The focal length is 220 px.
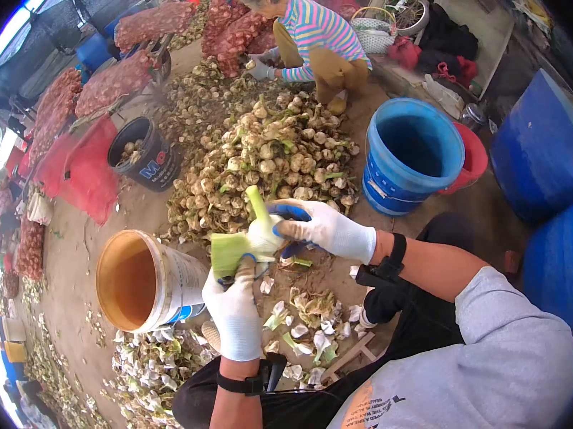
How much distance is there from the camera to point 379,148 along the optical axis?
55.5cm

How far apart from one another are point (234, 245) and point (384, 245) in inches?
8.37

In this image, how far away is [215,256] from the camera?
0.28 meters

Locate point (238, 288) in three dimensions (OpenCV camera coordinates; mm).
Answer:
(-62, 95, 272)

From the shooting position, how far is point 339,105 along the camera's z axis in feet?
3.44

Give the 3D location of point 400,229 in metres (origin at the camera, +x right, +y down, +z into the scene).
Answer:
(0.470, 0.059, 0.831)

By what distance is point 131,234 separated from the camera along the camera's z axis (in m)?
0.56

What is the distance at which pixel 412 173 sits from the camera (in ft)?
1.73

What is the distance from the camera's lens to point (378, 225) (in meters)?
0.83

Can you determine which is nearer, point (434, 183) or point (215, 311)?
point (215, 311)

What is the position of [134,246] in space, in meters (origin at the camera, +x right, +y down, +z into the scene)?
(-0.488, 0.100, 0.587)

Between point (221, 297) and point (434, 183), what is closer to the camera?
point (221, 297)

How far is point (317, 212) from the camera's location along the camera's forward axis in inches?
12.45

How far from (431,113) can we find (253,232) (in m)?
0.72

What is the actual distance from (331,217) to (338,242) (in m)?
0.04

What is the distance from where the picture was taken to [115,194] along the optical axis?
1.05 m

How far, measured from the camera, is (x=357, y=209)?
875 millimetres

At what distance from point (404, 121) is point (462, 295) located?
0.58 m

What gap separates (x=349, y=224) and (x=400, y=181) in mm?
359

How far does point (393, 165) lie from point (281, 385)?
34.46 inches
